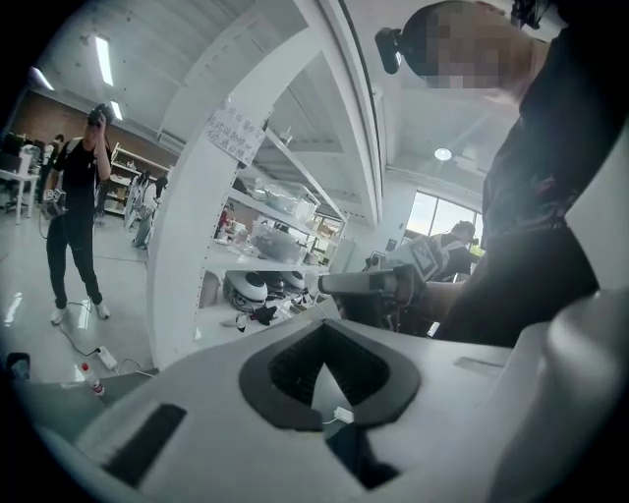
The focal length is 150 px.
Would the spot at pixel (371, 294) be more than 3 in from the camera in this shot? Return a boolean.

true

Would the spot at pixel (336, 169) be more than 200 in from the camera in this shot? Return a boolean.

false

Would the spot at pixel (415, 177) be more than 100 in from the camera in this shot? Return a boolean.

true

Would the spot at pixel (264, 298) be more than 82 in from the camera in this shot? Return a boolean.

false

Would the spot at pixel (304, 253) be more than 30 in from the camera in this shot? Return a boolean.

true

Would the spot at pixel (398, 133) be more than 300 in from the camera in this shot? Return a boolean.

false

